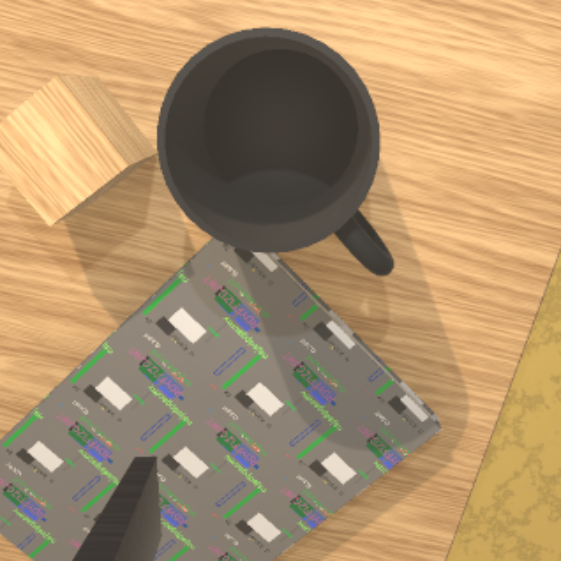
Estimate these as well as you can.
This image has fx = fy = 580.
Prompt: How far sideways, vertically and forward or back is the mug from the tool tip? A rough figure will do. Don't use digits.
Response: Left: three centimetres, up: five centimetres, forward: twenty centimetres.

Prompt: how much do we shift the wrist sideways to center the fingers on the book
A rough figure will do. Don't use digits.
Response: Left: six centimetres.

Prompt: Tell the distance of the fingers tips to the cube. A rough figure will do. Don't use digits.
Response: Twenty centimetres.

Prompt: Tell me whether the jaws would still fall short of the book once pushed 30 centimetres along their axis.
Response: Nope.

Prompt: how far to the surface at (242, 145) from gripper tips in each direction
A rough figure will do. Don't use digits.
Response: Left: four centimetres, up: five centimetres, forward: twenty centimetres.

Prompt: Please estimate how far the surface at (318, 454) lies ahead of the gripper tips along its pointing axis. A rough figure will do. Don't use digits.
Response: Nineteen centimetres.

